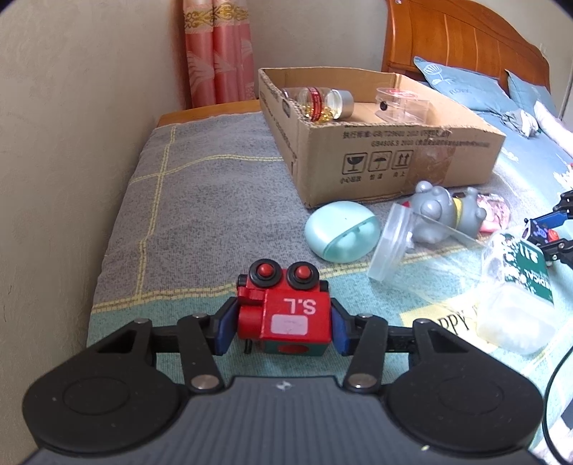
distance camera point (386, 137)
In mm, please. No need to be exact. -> 187 millimetres
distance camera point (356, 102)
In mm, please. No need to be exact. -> 405 millimetres
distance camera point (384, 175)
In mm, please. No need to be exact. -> 216 millimetres
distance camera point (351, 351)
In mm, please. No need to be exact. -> 100 millimetres
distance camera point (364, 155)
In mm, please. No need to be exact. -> 196 millimetres
